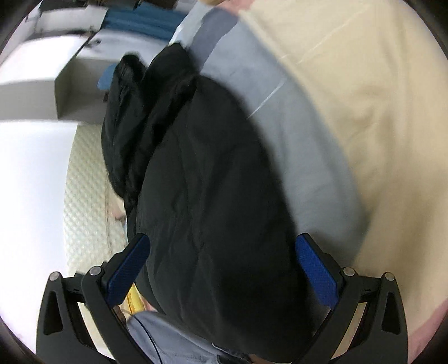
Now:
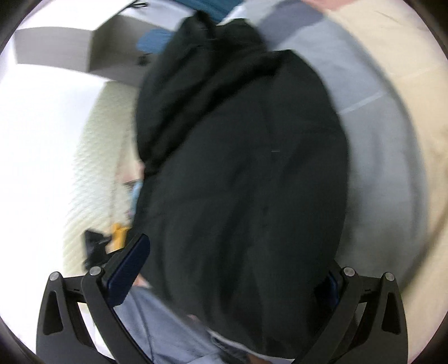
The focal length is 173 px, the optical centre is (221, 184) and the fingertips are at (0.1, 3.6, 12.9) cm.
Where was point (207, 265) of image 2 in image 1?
[168, 276]
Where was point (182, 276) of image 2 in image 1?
[159, 289]
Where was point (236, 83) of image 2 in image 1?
[169, 113]
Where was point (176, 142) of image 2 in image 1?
[141, 175]
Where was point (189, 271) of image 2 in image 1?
[161, 285]
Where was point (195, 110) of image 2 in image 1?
[146, 144]
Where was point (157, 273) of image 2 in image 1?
[149, 292]
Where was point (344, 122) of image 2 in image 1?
[255, 124]
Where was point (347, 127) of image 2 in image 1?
[258, 127]
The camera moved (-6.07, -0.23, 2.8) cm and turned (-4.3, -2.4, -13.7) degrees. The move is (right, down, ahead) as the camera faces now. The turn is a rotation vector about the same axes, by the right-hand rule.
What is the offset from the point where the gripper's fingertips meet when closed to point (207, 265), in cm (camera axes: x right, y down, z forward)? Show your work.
Match in image 1: (168, 276)
Lens distortion: too large to triangulate
Depth by eye ~ 16.3 cm
Right of the camera ~ -1.5 cm
Down from the camera ~ 8.2 cm
Offset = (right, down, depth) - fingertips = (-1.5, 8.2, 16.3) - (0.1, 3.6, 12.9) = (-1.6, 4.6, 3.4) cm
Is that point where the fingertips would close? no
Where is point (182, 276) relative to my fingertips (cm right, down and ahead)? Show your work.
Match in image 1: (159, 289)
Lens distortion: too large to triangulate
Depth by eye ~ 19.1 cm
Right of the camera ~ -4.8 cm
Down from the camera ~ 11.5 cm
Offset = (right, down, depth) - fingertips = (-4.8, 11.5, 19.1) - (0.1, 3.6, 12.9) = (-4.9, 7.9, 6.2) cm
Is that point where the fingertips would close? no
